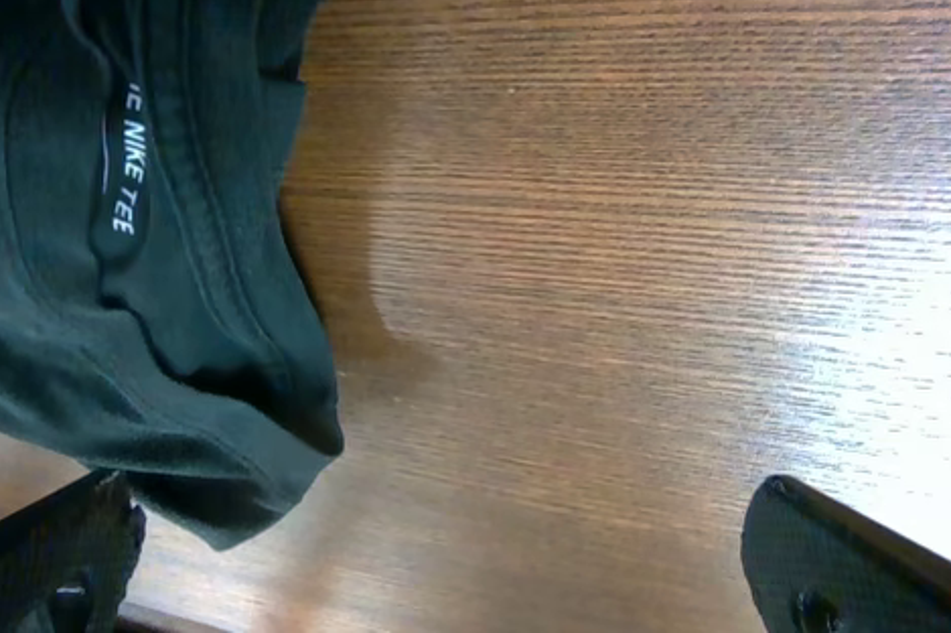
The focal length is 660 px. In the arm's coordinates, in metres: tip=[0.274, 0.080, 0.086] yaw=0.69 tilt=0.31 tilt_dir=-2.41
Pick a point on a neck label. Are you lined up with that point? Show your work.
Neck label: pixel (122, 159)
Going straight down, the gripper lands at: (553, 249)
Offset right in the image ≈ -0.095 m
Offset up in the image ≈ 0.030 m
Image right, in the arm's axes = (cos(yaw), sin(yaw)) = (cos(0.69), sin(0.69)) = (0.771, 0.637)
Image up, in the arm's axes = (-sin(yaw), cos(yaw)) = (-0.637, 0.771)
Move = offset right × image right + offset up × image up = -0.095 × (0.771, 0.637) + 0.030 × (-0.637, 0.771) = (-0.092, -0.037) m
New position = tip + move = (0.274, 0.080) + (-0.092, -0.037) = (0.182, 0.043) m
Distance to move = √((-0.092)² + (-0.037)²) = 0.099 m
Lined up (within 0.02 m)? 0.099 ≥ 0.02, so no
